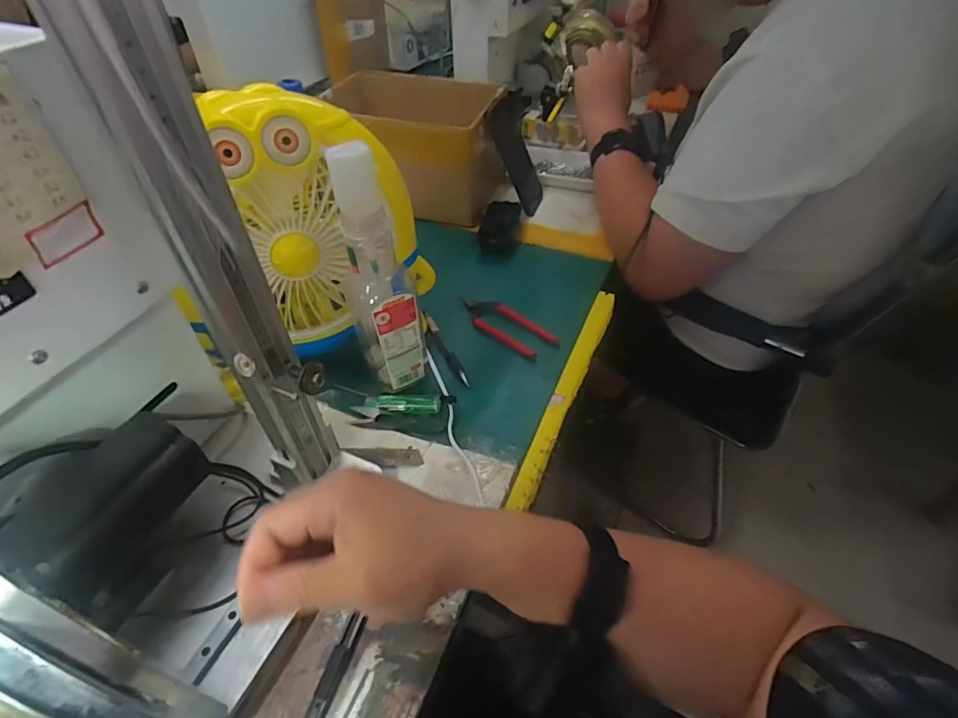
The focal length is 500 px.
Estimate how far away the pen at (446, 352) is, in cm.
56.2
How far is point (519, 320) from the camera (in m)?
0.582
